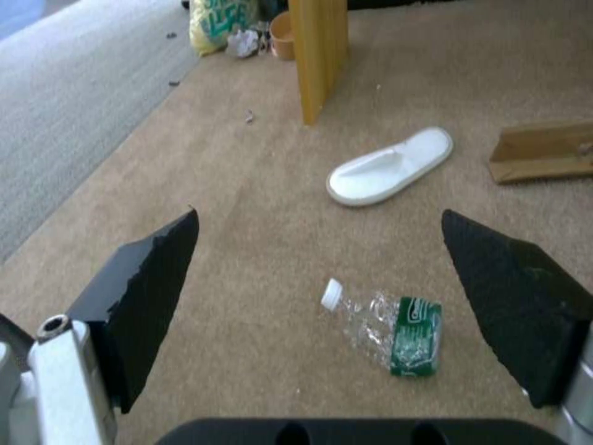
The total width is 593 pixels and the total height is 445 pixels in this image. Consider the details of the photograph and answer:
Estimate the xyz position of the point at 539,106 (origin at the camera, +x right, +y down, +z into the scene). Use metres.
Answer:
(0.514, -0.184, 0.618)

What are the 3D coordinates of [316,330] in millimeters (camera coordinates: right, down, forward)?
(29, 116, 427)

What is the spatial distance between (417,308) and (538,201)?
0.907 feet

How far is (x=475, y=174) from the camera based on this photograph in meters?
0.542

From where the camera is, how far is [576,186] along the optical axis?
1.574ft

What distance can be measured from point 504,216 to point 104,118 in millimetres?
1184

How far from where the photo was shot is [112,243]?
624mm

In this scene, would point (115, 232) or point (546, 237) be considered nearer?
point (546, 237)

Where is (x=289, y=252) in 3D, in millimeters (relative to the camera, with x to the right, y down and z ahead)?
(-12, 39, 520)

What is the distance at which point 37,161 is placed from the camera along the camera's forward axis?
93.3 cm

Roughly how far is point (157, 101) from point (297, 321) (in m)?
0.876

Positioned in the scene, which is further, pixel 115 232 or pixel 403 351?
pixel 115 232

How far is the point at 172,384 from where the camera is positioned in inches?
16.60

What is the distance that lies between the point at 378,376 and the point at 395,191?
262mm

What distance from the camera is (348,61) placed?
36.25 inches

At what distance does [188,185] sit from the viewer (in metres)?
0.696

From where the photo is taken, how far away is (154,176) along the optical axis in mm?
747

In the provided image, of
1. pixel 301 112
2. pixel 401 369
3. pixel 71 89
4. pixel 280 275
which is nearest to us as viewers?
pixel 401 369

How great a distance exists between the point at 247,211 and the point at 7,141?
1.082 meters

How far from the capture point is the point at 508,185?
1.679 feet

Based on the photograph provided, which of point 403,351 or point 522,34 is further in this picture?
point 522,34

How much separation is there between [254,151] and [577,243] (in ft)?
2.003

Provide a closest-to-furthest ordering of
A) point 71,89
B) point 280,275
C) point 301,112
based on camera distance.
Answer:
point 280,275 → point 301,112 → point 71,89
